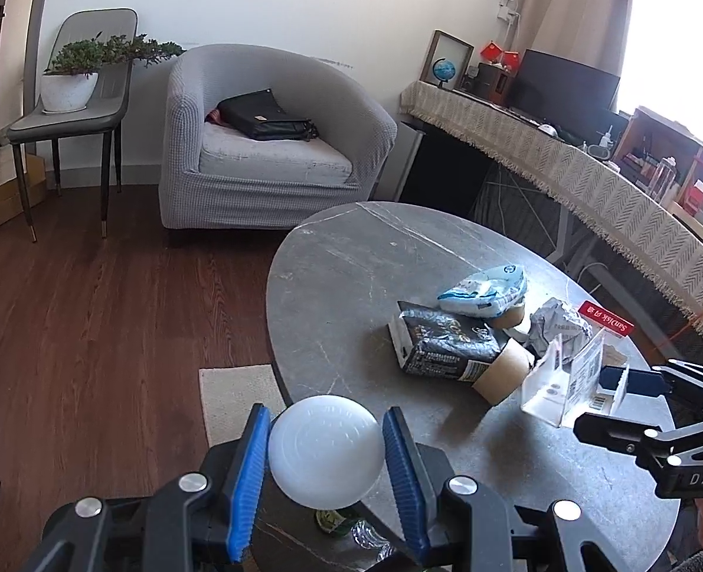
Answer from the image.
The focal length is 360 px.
camera-nearest of pixel <156, 373> and pixel <419, 380>:
pixel <419, 380>
closest between pixel <168, 340> and pixel <291, 403>:
pixel <291, 403>
point-to-point distance pixel <291, 403>–pixel <419, 380>:
3.4 inches
pixel <172, 237> depth value:
45.9 inches
viewer distance to pixel <192, 335>:
33.5 inches
viewer distance to pixel <611, 240>:
32.3 inches
